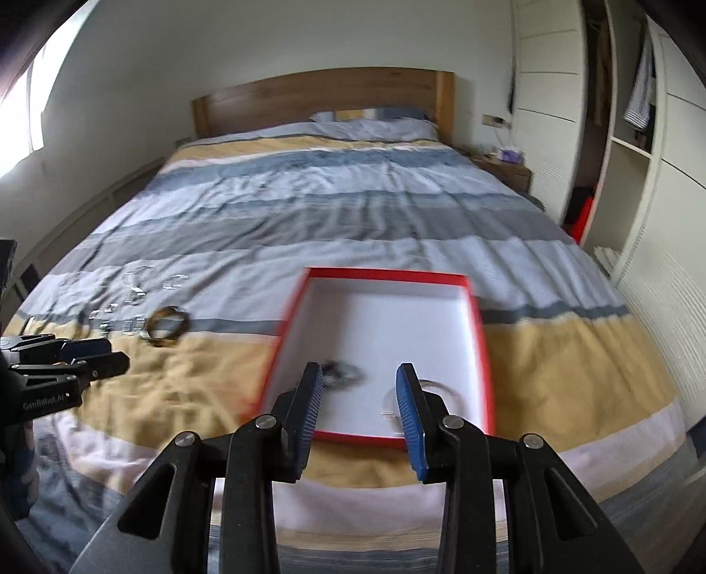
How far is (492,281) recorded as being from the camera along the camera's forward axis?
0.358 metres

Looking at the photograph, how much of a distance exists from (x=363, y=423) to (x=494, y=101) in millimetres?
2140

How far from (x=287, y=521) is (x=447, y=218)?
552 millimetres

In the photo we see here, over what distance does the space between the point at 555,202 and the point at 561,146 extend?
339 mm

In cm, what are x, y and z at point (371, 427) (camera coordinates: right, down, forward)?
(1.2, 11.6, 23.1)

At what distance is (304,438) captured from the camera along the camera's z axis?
0.075 m

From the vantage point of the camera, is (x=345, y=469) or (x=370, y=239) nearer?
(x=345, y=469)

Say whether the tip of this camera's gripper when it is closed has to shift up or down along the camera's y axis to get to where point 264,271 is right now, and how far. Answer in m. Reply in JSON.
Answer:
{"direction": "up", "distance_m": 0.083}

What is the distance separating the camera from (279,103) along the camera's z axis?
1402 mm

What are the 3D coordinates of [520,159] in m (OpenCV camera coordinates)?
(1.082, -0.949, 1.414)

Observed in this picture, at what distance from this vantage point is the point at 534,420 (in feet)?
0.675

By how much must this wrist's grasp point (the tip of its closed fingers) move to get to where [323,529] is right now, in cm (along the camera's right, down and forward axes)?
(-2.9, 14.2, 2.6)

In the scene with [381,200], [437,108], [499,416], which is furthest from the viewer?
[437,108]

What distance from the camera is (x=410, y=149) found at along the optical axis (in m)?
1.109

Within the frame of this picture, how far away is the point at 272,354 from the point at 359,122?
60.13 inches

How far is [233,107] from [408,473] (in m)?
2.123

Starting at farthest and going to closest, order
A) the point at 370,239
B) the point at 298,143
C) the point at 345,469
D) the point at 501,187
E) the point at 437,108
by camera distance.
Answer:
the point at 437,108
the point at 298,143
the point at 501,187
the point at 370,239
the point at 345,469

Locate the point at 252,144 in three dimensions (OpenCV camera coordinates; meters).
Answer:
(-0.588, -0.863, 1.236)

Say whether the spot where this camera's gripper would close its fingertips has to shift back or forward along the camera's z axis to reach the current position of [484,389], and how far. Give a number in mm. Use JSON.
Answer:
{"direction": "forward", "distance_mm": 86}

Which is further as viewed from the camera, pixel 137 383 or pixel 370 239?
pixel 370 239

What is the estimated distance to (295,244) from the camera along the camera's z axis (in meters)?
0.464

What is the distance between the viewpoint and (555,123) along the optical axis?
0.984 m

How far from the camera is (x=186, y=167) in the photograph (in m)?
1.124

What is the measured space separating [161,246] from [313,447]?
576mm

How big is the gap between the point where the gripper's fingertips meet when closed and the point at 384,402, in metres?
0.137

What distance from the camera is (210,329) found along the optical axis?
12.60 inches
